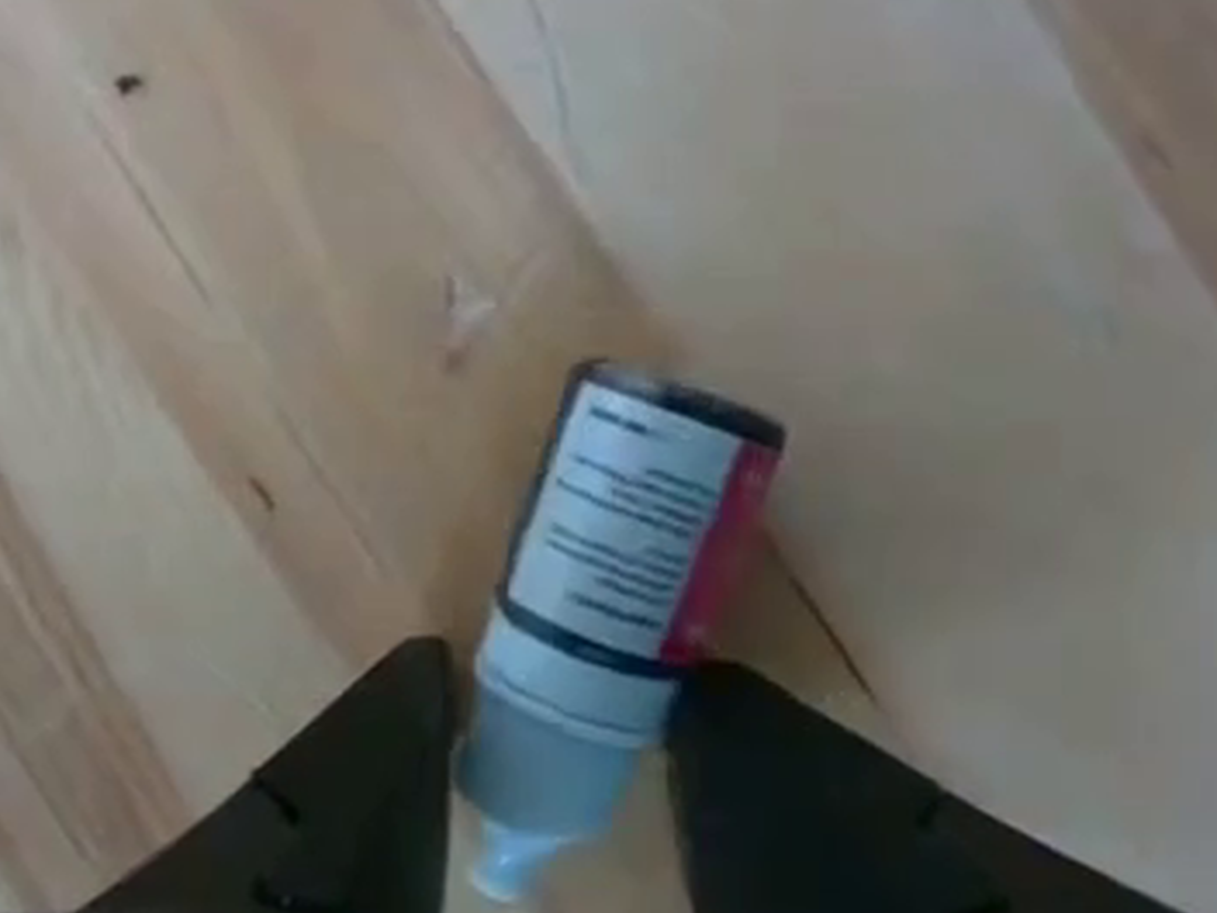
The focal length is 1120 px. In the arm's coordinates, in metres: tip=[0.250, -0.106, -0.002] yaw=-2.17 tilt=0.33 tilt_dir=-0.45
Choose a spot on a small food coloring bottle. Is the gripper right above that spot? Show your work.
Small food coloring bottle: at (624, 572)
Going straight down, the gripper lands at: (566, 695)
Offset right in the image ≈ 0.003 m
Offset up in the image ≈ 0.014 m
Image right, in the arm's axes = (cos(yaw), sin(yaw)) = (cos(-2.17), sin(-2.17)) = (-0.564, -0.826)
Image up, in the arm's axes = (-sin(yaw), cos(yaw)) = (0.826, -0.564)
Move = offset right · image right + offset up · image up = 0.003 · (-0.564, -0.826) + 0.014 · (0.826, -0.564) = (0.010, -0.010) m
New position = tip + move = (0.250, -0.106) + (0.010, -0.010) = (0.260, -0.116) m
Distance to move = √(0.010² + (-0.010)²) = 0.014 m
Lined up (within 0.02 m)? 0.014 < 0.02, so yes
